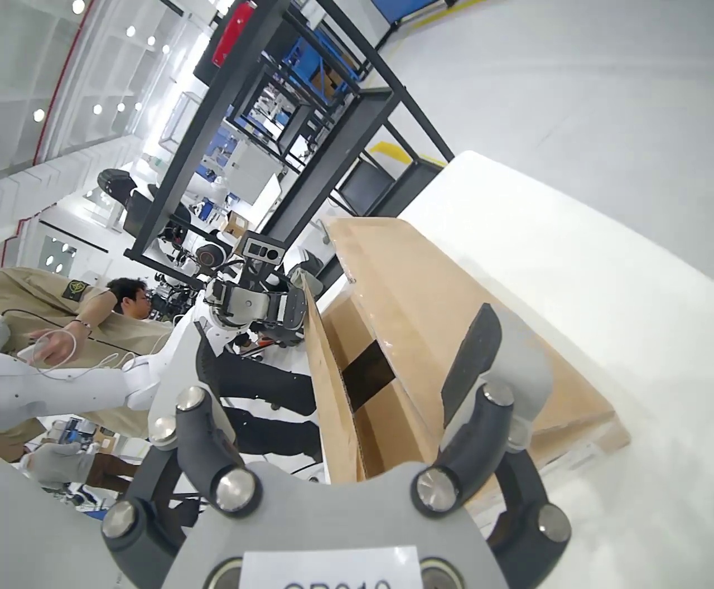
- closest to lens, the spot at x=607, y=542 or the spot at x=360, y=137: spot at x=607, y=542
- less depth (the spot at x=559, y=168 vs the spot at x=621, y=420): spot at x=621, y=420
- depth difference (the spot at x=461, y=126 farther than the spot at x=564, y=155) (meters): 0.572
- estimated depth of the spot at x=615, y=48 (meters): 1.025
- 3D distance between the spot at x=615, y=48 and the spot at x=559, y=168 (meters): 0.692
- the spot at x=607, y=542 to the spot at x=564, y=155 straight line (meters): 1.294
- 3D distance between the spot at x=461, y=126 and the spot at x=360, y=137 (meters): 1.264
